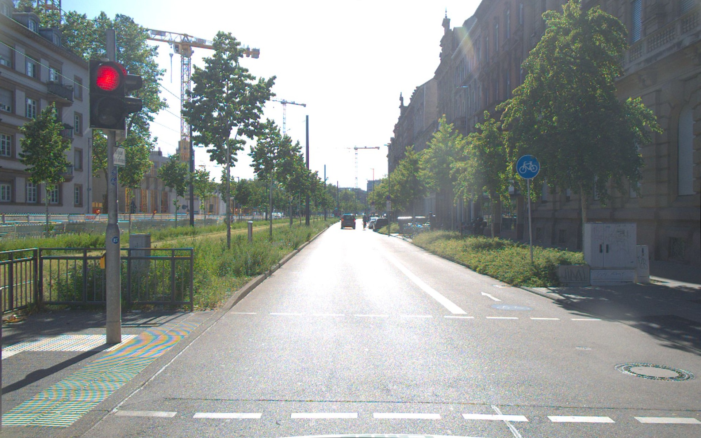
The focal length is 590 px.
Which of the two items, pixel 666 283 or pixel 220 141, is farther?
pixel 220 141

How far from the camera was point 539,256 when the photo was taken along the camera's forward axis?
16424 mm

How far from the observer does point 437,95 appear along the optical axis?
70.8 metres

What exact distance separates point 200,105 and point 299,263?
6148mm

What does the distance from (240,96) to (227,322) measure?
8.99m

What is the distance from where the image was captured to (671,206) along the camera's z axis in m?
19.5

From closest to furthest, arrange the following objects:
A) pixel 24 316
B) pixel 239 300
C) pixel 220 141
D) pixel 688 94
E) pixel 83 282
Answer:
1. pixel 24 316
2. pixel 83 282
3. pixel 239 300
4. pixel 220 141
5. pixel 688 94

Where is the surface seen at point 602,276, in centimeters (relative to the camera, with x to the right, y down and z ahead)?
(601, 141, 1440)

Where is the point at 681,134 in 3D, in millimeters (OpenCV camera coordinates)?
(10690, -2525, 19363)

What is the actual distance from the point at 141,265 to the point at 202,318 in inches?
132

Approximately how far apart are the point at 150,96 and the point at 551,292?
192 ft

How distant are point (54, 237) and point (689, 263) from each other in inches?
1049

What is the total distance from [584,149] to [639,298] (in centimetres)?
434

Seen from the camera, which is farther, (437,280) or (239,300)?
(437,280)

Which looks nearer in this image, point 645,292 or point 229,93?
point 645,292

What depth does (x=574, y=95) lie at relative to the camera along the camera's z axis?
1506 centimetres

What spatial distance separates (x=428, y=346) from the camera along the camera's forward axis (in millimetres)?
7030

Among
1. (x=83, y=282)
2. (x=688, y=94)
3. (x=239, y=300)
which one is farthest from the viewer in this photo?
(x=688, y=94)

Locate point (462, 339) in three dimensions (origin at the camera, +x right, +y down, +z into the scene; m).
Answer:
(1.38, 1.54, 7.67)

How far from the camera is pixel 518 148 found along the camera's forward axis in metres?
15.7

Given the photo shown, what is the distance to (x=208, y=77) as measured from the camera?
615 inches

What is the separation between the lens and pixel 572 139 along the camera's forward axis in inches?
575

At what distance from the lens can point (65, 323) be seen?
8.29 m
